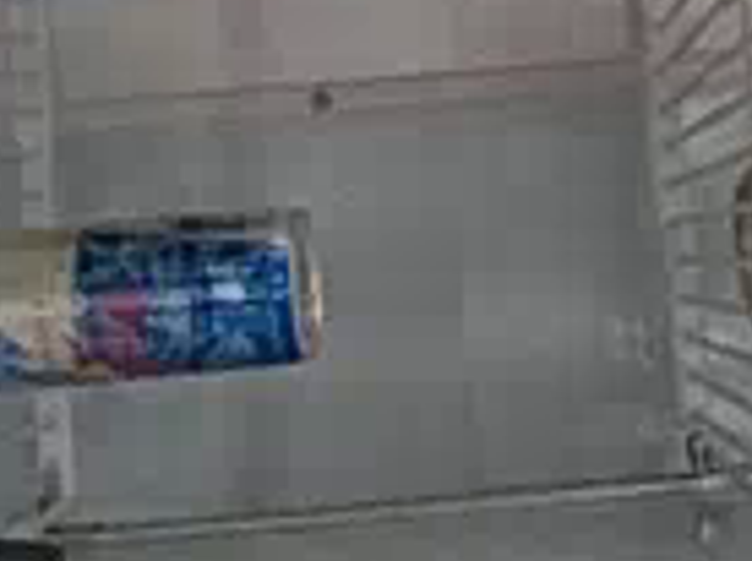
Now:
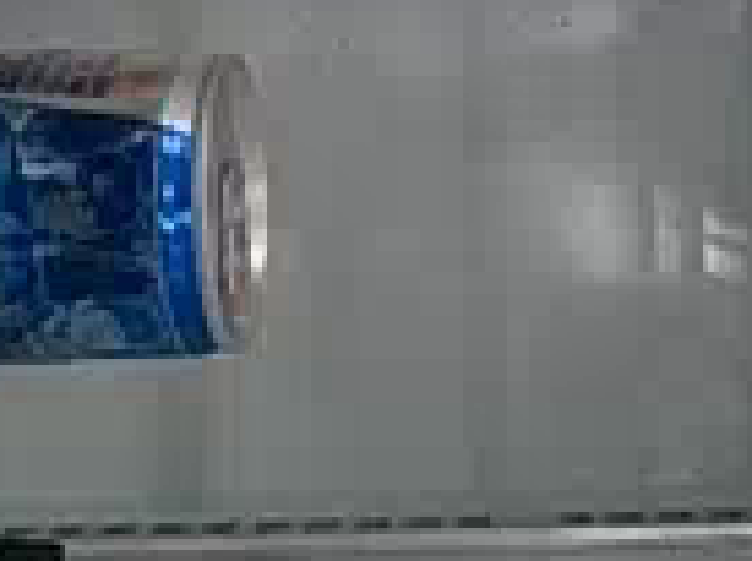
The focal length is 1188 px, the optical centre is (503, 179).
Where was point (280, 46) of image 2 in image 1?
[315, 196]
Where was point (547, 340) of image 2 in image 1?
[499, 377]
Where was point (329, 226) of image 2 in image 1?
[353, 310]
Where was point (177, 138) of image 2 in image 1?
[280, 251]
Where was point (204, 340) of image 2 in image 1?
[295, 351]
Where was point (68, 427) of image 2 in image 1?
[187, 455]
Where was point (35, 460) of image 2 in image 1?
[166, 478]
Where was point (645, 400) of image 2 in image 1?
[567, 413]
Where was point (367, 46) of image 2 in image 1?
[371, 192]
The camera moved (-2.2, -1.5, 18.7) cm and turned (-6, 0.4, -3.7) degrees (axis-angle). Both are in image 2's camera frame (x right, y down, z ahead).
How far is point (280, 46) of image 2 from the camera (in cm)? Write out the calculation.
Match in image 1: (315, 196)
Lens distortion: small
Without the rotation = (315, 196) rotated by (6, -0.4, 3.7) degrees = (309, 59)
Shift in x = 309 - 280 = 29 px
Pixels from centre = 309 - 503 = -194 px
Depth = (focal length * move right - pixels from centre * move ahead) / shift = (1188 * (-2.2) - (-194) * 18.7) / 29 = (-2613.6 - (-3627.8)) / 29 = 1014.2 / 29 = 35.0 cm
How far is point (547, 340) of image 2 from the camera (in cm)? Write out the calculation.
Match in image 1: (499, 377)
Lens distortion: small
Without the rotation = (499, 377) rotated by (6, -0.4, 3.7) degrees = (482, 250)
Shift in y = 250 - 340 = -90 px
Pixels from centre = 250 - 179 = 71 px
Depth = (focal length * move down - pixels from centre * move ahead) / shift = (1188 * (-1.5) - 71 * 18.7) / (-90) = (-1782 - 1327.7) / (-90) = -3109.7 / (-90) = 34.6 cm
